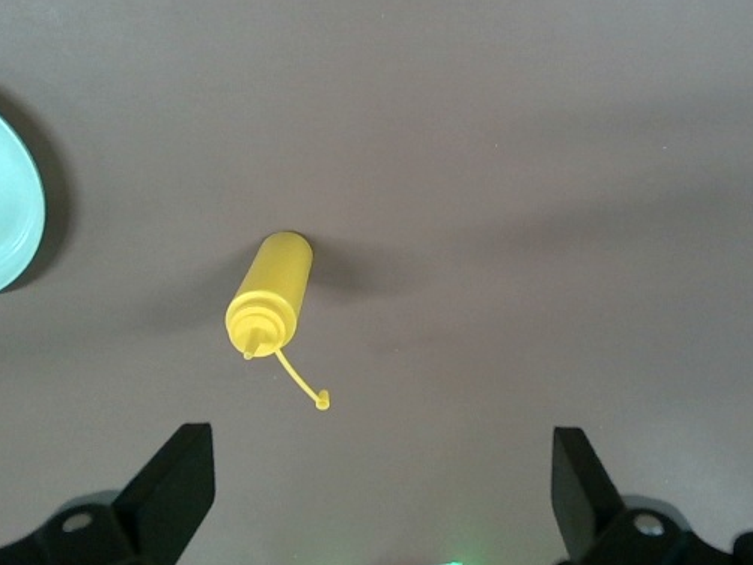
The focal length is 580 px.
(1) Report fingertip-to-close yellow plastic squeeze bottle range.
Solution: 9.3 in
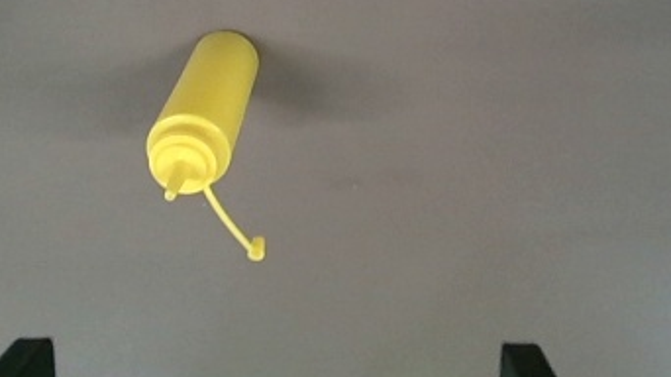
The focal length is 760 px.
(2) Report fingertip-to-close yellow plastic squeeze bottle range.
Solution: 9.8 in
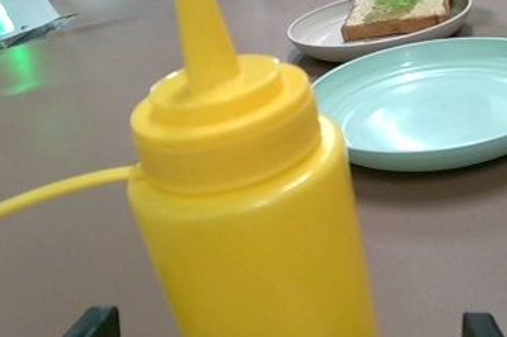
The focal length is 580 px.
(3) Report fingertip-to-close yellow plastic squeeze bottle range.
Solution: 3.2 in
